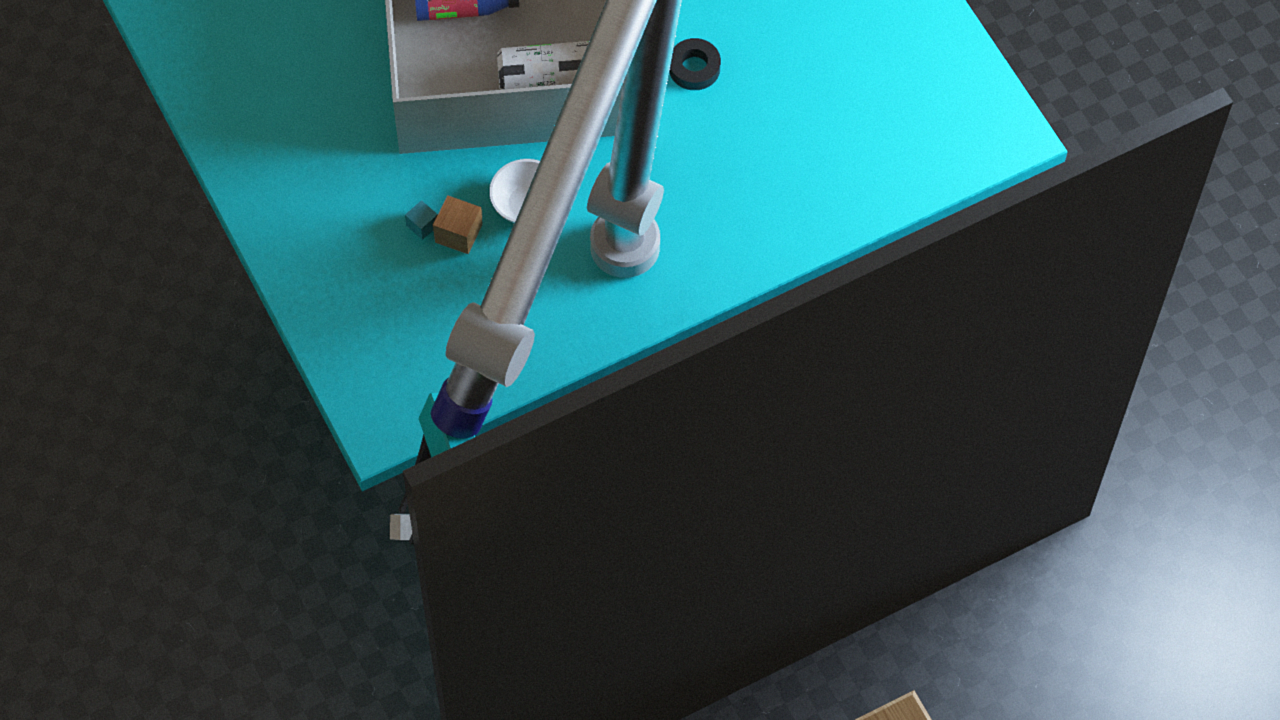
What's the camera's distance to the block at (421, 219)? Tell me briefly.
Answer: The block at (421, 219) sits 3.60 metres from the camera.
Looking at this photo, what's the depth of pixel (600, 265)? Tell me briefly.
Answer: Along the camera's viewing axis, pixel (600, 265) is 3.59 metres out.
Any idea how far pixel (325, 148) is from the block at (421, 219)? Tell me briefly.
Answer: distance from pixel (325, 148) to the block at (421, 219) is roughly 0.17 metres
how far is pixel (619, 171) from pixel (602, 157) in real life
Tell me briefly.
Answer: The actual distance between pixel (602, 157) and pixel (619, 171) is close to 0.23 metres.
